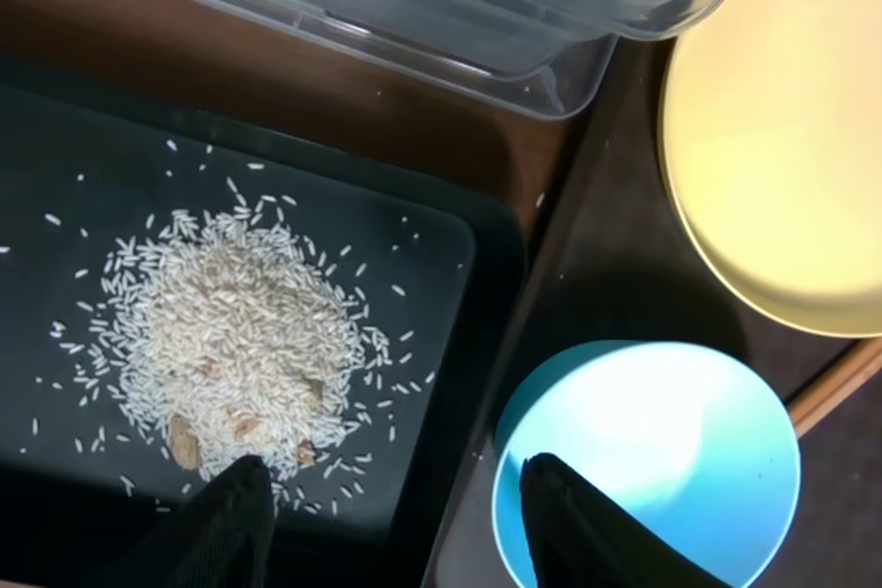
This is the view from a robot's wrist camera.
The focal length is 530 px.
Q1. With 40 mm more along my pointing direction, would I still be short of the shallow black tray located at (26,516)?
A. No
B. Yes
A1. B

Q2. left or right of the jaws: the yellow plate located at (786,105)
A. left
B. right
A2. B

Q3. Would a 300 mm advance of the TCP along its approach vector fall short of the yellow plate?
A. No
B. Yes
A3. A

Q4. How far do I shift left or right to line up with the shallow black tray?
A. left by 159 mm
B. right by 159 mm
A4. A

